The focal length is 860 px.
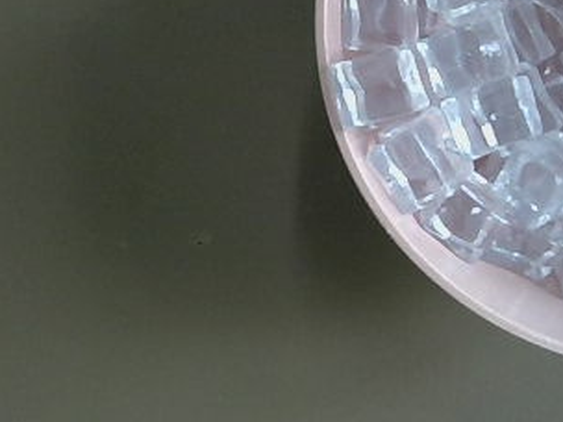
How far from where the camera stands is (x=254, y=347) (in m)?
0.363

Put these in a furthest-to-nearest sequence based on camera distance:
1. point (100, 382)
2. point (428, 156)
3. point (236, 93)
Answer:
point (100, 382) → point (236, 93) → point (428, 156)

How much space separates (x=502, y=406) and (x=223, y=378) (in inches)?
4.57

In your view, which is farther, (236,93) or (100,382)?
(100,382)

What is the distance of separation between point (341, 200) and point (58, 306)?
0.131 metres

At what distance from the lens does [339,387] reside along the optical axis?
359 mm

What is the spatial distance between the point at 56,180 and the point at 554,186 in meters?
0.208

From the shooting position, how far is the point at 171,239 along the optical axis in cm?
36.4

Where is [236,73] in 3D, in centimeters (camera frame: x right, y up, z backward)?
(-1.9, 5.7, -35.2)

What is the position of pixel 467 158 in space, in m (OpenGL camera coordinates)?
(0.059, 0.017, -0.267)

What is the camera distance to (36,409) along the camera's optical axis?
382mm

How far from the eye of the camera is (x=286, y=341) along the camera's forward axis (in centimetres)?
36.1

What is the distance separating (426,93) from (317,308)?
127mm

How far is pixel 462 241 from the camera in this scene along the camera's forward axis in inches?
10.62

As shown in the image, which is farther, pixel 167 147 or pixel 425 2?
pixel 167 147

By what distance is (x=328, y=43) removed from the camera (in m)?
0.248

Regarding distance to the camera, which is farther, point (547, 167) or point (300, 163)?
point (300, 163)

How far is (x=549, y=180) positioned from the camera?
269mm

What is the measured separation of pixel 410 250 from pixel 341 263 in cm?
10.4

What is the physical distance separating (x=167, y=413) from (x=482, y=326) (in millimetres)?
138

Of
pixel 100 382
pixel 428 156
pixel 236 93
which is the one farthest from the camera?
pixel 100 382

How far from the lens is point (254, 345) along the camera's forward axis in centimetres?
36.3

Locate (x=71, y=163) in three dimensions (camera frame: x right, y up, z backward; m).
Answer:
(-0.089, 0.020, -0.367)
